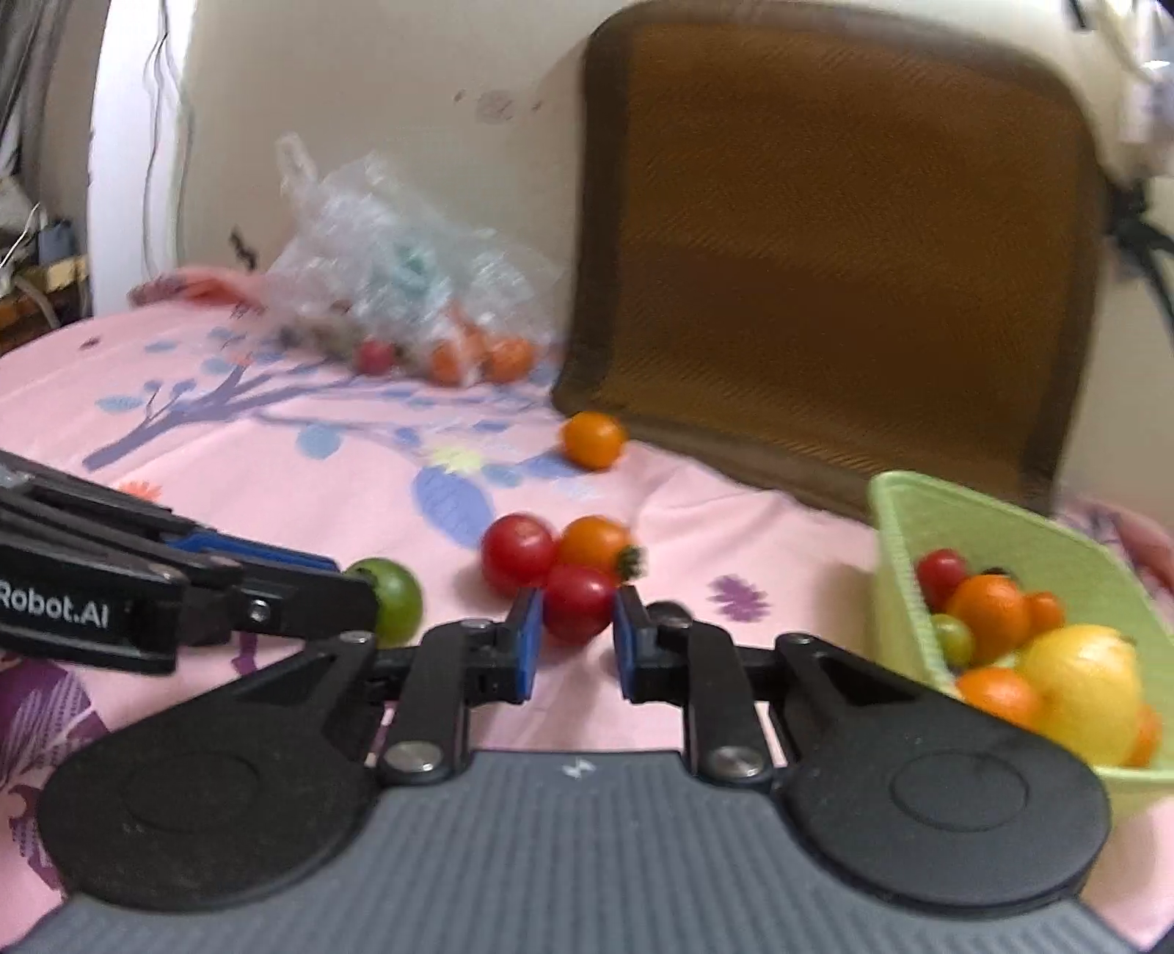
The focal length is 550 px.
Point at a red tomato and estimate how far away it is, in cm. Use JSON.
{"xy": [519, 548], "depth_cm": 18.0}
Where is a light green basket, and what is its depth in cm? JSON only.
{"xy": [919, 514], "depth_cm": 21.9}
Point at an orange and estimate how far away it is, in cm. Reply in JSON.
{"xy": [988, 604], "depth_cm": 16.2}
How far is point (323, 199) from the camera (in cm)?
39.4
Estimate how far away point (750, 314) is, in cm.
33.5
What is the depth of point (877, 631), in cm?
18.2
